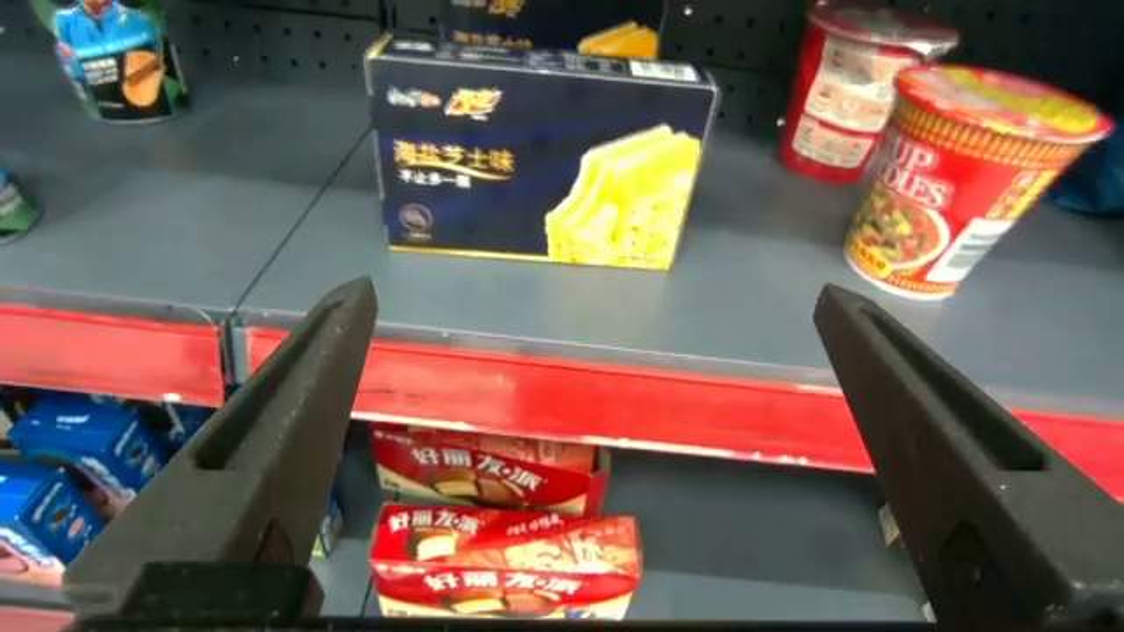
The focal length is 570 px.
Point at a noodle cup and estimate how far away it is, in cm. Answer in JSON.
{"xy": [940, 176], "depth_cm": 27.9}
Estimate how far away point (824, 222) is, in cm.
38.7
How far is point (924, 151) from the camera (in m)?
0.280
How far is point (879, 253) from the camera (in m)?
0.325
